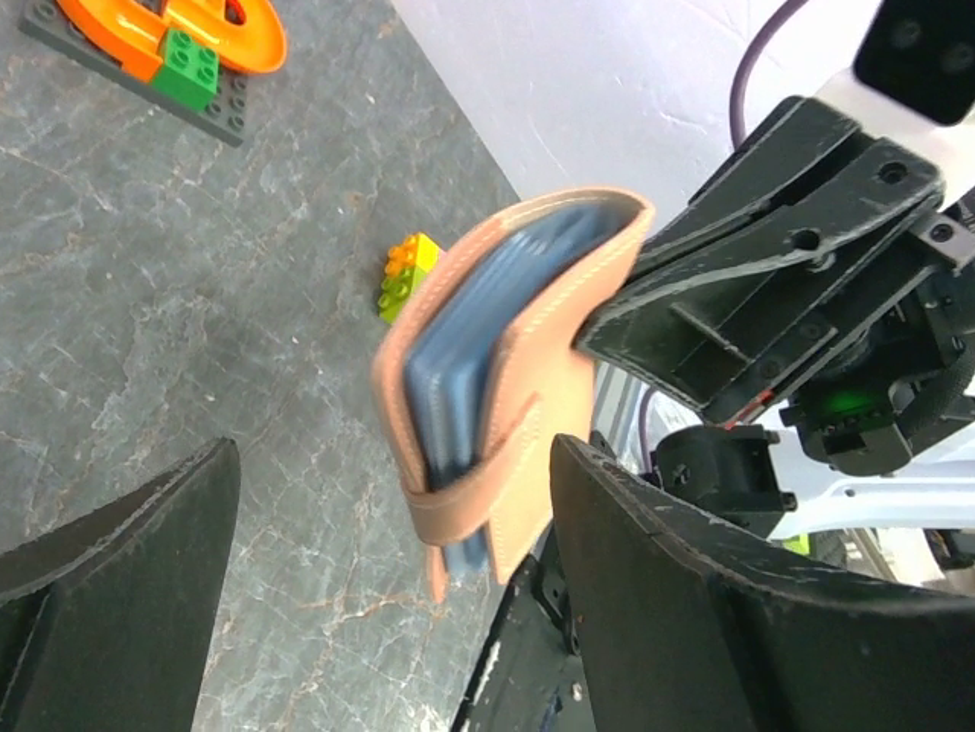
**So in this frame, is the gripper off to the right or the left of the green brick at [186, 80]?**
right

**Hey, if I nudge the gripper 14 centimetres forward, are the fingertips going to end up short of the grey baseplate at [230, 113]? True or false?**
true

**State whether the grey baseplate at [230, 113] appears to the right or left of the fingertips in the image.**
left

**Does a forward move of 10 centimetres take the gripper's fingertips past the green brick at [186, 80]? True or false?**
false

